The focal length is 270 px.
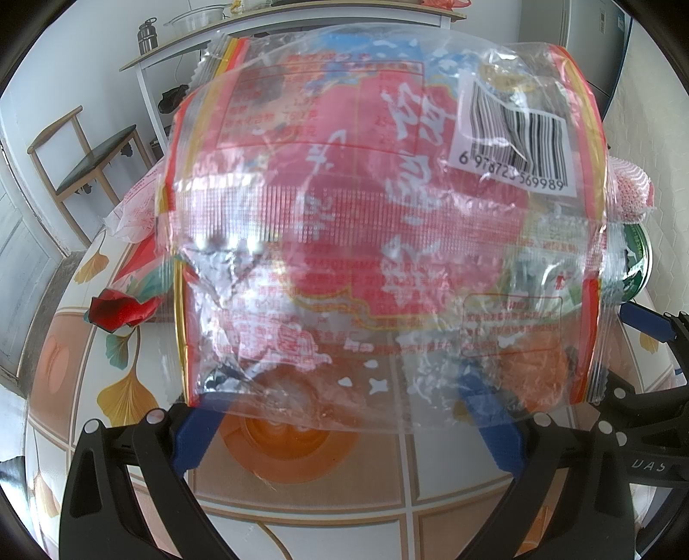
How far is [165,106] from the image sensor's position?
738mm

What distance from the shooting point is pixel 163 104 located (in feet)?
2.379

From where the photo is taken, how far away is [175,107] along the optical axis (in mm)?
781
